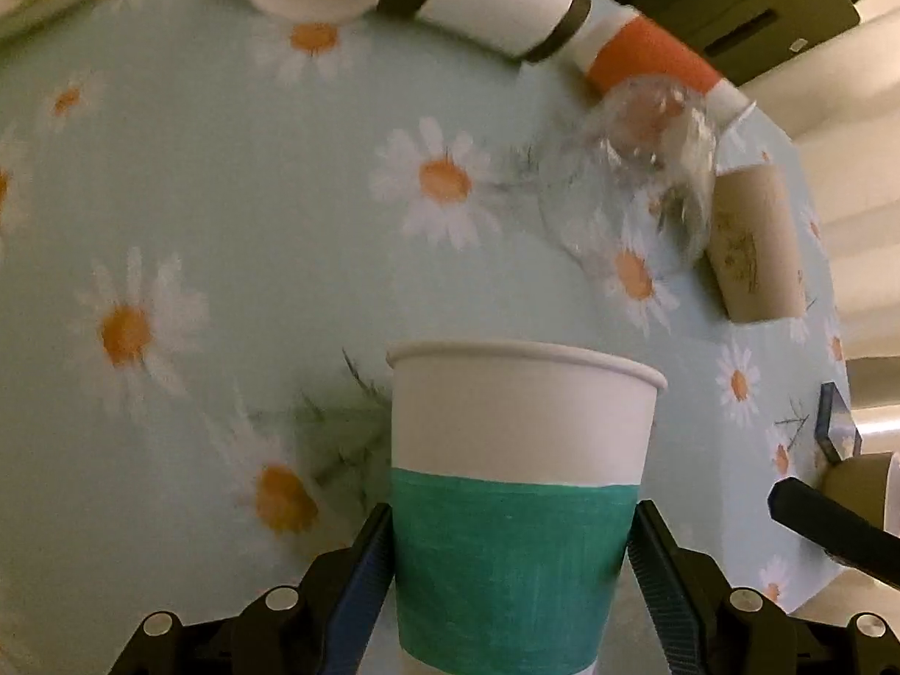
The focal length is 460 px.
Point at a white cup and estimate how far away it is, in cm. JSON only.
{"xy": [516, 444], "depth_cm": 8.9}
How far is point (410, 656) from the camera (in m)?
0.10
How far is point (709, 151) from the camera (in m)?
0.18
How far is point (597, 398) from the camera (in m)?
0.09
